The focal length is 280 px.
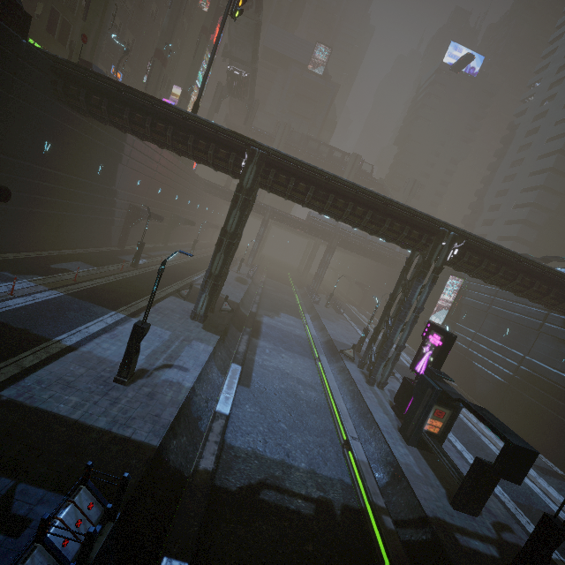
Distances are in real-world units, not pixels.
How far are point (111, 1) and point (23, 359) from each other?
30.1m

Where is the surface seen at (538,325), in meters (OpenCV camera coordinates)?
(21.87, 3.66, 24.17)

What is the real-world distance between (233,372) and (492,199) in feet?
213

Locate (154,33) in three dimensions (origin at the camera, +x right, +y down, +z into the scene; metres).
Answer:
(-18.42, -35.87, 40.78)

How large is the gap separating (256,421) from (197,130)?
655 inches

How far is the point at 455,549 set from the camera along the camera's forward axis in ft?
31.1

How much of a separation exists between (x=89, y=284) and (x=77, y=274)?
0.95 metres

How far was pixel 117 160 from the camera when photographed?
25281mm

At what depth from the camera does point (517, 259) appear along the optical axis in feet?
61.2

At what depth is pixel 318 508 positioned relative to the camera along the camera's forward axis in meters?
10.3

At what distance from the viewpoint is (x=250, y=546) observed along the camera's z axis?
8.18m

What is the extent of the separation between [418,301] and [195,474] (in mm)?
17104

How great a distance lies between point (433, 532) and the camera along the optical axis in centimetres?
998

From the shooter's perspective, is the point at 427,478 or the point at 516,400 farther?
the point at 516,400

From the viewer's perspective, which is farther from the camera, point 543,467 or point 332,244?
point 332,244

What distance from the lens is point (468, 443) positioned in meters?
17.6

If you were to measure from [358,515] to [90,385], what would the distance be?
11.1 metres

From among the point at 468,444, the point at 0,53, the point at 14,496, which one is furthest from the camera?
the point at 468,444

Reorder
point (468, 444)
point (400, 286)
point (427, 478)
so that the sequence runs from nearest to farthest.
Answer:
point (427, 478) → point (468, 444) → point (400, 286)

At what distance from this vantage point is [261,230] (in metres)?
55.5

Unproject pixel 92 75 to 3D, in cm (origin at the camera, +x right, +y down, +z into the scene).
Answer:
(-1116, -1215, 1658)

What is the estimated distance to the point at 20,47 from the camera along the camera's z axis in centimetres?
1459

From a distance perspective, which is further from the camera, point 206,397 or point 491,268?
point 491,268
